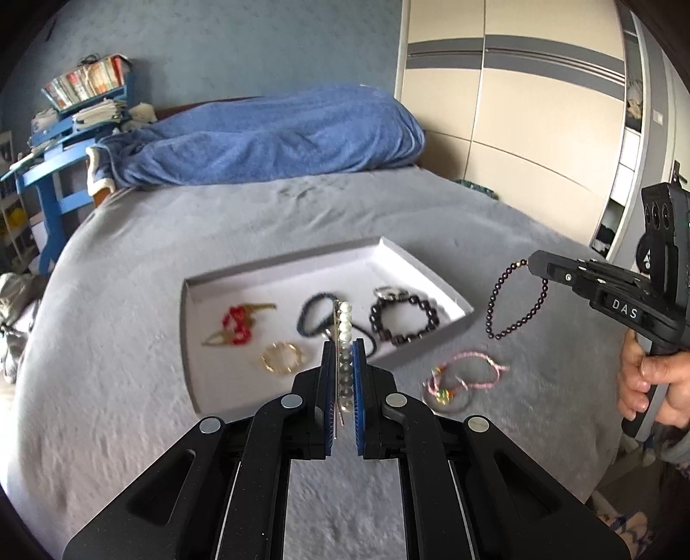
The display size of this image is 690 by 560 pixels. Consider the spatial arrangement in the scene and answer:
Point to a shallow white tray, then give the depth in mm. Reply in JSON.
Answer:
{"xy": [259, 276], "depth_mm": 333}

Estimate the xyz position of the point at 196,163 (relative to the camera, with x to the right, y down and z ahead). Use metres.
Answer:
(-0.534, -0.435, 0.773)

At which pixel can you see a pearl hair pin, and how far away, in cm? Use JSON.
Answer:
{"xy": [345, 328], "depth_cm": 13.2}

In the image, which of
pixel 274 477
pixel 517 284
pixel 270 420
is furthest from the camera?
pixel 517 284

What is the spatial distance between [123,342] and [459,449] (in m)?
0.344

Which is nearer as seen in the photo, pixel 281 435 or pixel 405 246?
pixel 281 435

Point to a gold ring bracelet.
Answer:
(281,356)

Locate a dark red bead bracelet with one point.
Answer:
[513, 304]

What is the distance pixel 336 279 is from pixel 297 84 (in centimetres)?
170.5

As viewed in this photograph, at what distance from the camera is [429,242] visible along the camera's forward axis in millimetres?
489

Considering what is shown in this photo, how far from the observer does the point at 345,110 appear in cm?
96.1

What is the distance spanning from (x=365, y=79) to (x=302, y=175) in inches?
52.69

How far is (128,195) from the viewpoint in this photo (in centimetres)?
62.2

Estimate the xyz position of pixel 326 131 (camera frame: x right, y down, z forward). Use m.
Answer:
(-0.076, -0.623, 0.951)

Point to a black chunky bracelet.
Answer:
(406, 320)

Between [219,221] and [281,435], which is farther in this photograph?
[219,221]

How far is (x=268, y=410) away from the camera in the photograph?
0.073 metres

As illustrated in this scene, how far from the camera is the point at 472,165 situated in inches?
54.69

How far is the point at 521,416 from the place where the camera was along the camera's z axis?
19.5 centimetres

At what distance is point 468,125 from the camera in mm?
1301

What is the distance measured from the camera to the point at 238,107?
920 millimetres

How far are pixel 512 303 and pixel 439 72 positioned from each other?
183.2cm

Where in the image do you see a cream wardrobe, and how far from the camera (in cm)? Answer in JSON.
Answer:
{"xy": [518, 108], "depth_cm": 95.7}
